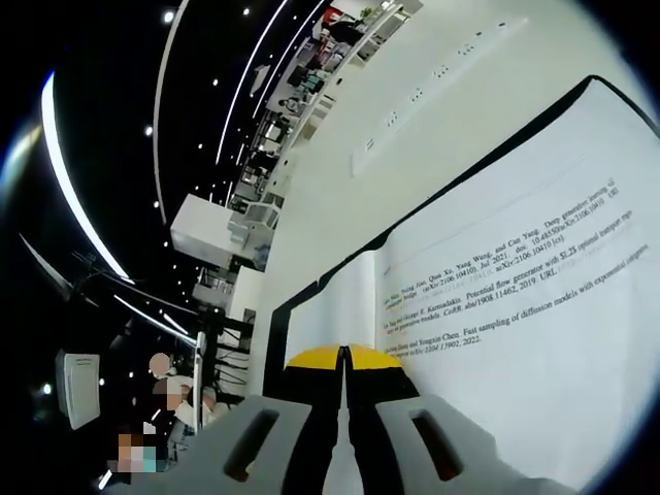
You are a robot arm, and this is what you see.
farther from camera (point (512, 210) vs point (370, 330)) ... point (370, 330)
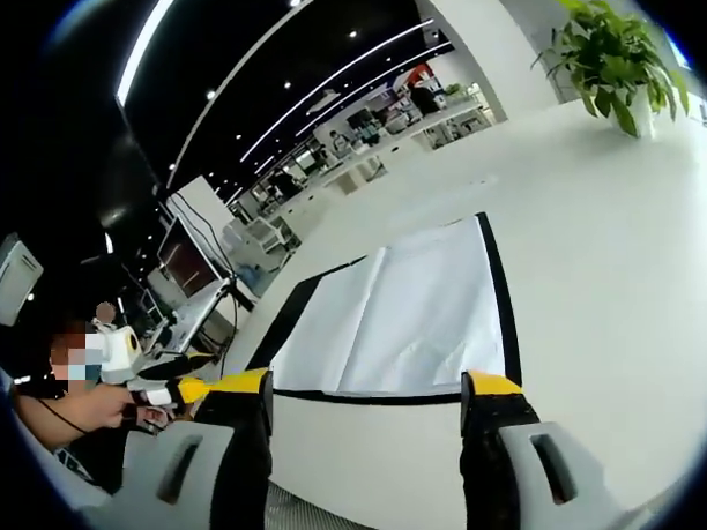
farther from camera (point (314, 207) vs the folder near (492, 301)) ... point (314, 207)
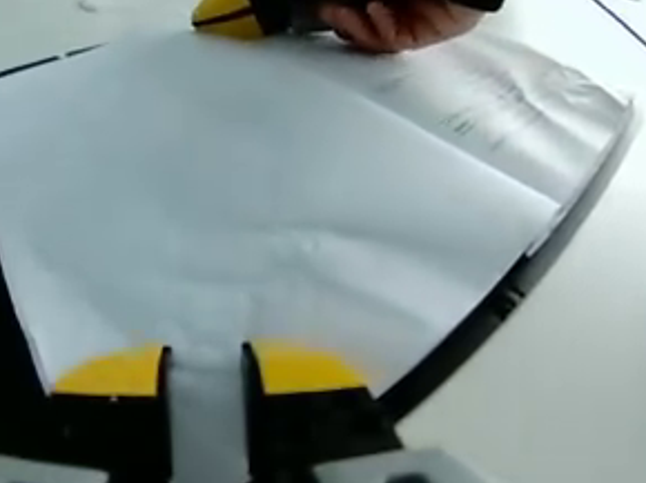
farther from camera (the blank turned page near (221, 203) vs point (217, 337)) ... the blank turned page near (221, 203)
